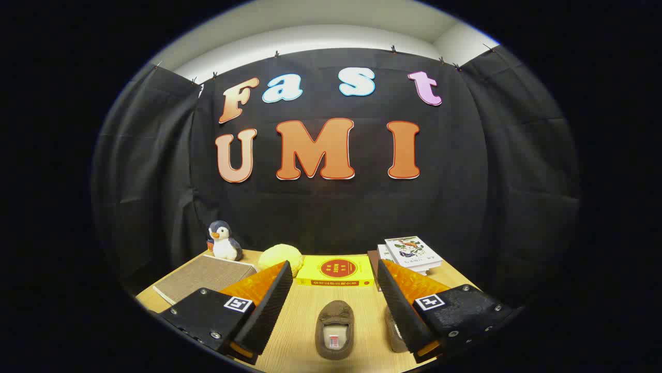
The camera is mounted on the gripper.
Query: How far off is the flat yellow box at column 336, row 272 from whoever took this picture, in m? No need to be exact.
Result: The flat yellow box at column 336, row 272 sits about 0.52m away.
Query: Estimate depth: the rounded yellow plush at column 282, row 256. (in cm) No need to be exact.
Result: Estimated at 51cm.
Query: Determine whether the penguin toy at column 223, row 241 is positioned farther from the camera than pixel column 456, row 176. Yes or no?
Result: No
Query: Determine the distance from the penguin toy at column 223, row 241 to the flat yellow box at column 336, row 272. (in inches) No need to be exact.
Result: Best guess: 18in.
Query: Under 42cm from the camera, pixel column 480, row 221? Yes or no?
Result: No
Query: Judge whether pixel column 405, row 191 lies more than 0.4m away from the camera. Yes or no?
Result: Yes
